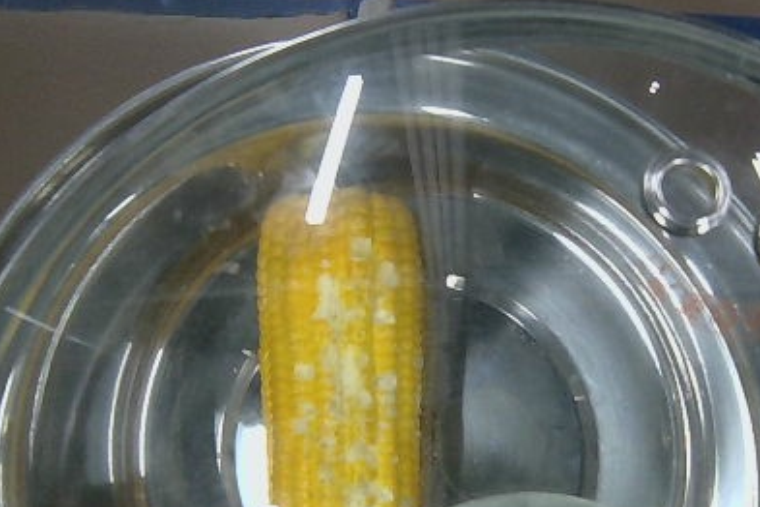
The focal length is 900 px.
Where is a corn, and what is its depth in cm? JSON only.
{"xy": [339, 281], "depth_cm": 25.6}
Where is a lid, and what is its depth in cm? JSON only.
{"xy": [405, 266], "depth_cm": 25.9}
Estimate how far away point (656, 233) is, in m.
0.238
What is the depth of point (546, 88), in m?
0.195
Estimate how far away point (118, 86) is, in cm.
35.9
